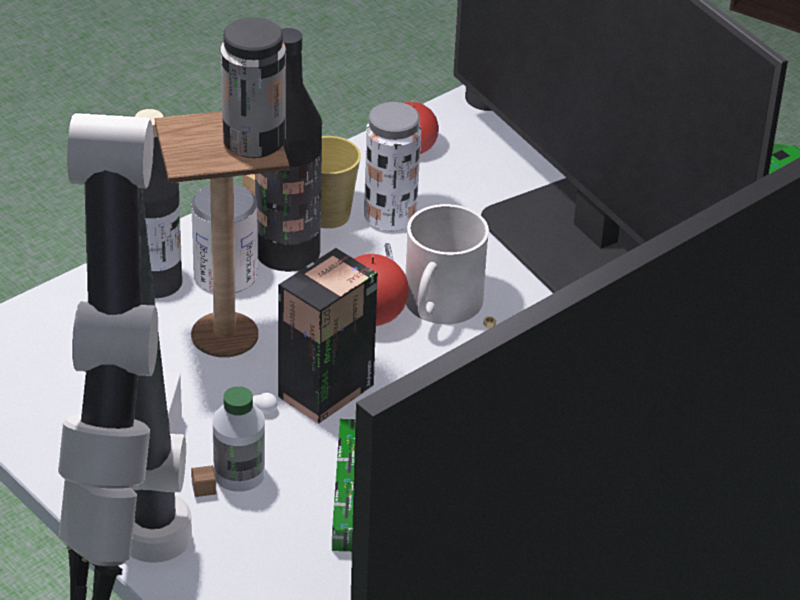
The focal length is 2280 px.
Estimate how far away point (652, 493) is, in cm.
209.8
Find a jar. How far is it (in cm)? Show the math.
Position in the image: (392, 166)
Endpoints: (390, 230), (394, 102)
Span in pixels = sqrt((394 - 390)^2 + (230 - 102)^2) = 128 px
Real span: about 15.6 cm
Depth = focal length * real span / span in pixels = 2280 * 15.6 / 128 = 277.9 cm
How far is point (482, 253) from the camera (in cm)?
254.5
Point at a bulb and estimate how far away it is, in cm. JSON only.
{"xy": [265, 402], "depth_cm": 244.3}
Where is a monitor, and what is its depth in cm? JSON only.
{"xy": [618, 118], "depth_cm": 254.0}
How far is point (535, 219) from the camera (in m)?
2.723
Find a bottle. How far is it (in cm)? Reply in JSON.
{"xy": [297, 187], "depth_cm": 257.0}
